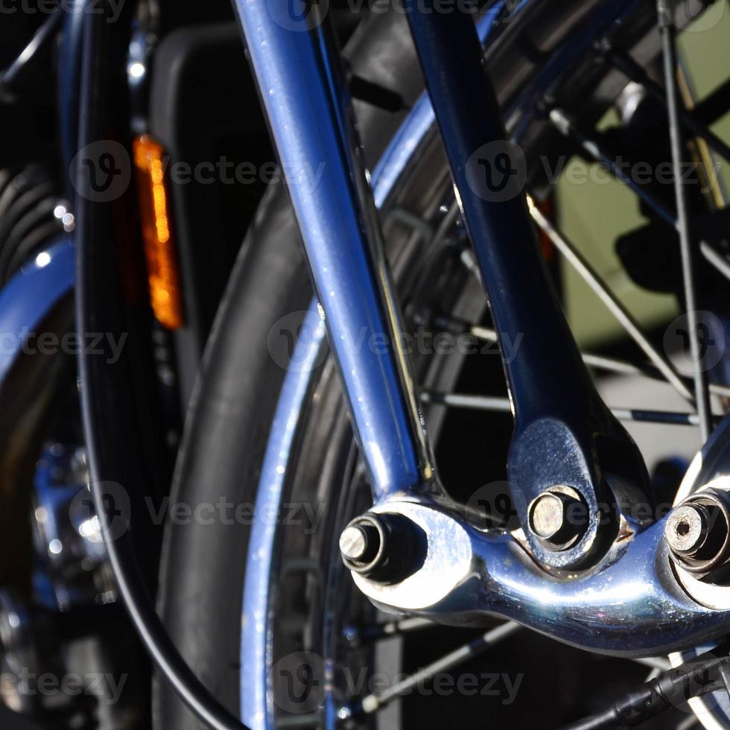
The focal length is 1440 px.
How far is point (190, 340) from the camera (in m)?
0.487
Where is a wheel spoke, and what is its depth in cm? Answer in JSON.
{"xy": [506, 407], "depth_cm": 41.3}
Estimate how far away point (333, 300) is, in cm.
31.3
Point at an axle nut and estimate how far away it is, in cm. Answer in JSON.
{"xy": [383, 547], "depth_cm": 30.3}
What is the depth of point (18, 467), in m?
0.477
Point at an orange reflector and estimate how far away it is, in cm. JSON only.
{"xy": [157, 234], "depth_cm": 48.1}
